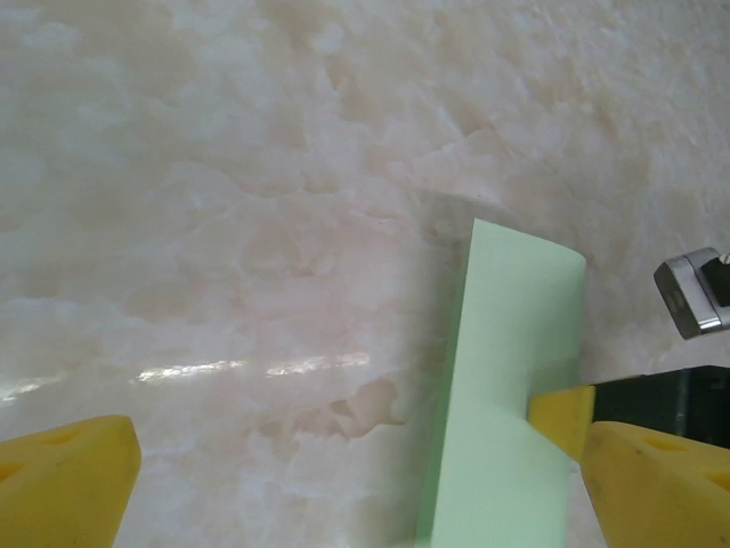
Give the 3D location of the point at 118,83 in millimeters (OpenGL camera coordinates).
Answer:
(-104, 84, -193)

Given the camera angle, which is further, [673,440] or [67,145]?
[67,145]

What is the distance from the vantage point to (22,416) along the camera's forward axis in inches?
6.36

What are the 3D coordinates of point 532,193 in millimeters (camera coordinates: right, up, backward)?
(124, 60, -318)

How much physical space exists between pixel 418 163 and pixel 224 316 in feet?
0.48

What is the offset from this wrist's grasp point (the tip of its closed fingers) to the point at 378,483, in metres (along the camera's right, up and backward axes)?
(0.010, -0.071, -0.134)

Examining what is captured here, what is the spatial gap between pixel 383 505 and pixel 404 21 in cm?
28.2

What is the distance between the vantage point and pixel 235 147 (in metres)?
0.21

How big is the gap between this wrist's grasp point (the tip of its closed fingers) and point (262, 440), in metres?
0.12

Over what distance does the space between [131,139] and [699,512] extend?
216 mm

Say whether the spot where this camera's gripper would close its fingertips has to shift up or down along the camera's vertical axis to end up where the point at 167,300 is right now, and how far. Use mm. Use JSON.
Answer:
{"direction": "up", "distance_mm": 24}

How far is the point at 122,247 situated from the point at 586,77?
14.92 inches

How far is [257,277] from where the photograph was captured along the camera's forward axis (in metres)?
0.21

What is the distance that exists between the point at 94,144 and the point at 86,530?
15.8 centimetres

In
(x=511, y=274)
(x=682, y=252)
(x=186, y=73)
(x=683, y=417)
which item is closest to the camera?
(x=683, y=417)

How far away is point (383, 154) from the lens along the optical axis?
0.26 metres

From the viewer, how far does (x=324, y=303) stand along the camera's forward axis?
0.23 meters

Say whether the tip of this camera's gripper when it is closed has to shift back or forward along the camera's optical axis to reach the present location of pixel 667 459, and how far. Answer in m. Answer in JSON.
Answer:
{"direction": "back", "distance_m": 0.021}

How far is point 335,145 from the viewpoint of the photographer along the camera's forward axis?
0.24m

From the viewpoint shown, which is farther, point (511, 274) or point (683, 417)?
point (511, 274)

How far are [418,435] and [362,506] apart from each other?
4.7 cm

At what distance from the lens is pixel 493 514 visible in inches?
8.12

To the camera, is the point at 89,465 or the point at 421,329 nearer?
the point at 89,465

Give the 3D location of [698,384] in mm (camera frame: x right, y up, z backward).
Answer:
(136, -42, -177)

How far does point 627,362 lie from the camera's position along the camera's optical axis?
1.136 feet

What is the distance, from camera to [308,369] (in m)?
0.22

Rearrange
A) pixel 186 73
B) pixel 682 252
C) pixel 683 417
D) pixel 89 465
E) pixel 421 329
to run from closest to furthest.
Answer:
pixel 89 465 < pixel 683 417 < pixel 186 73 < pixel 421 329 < pixel 682 252
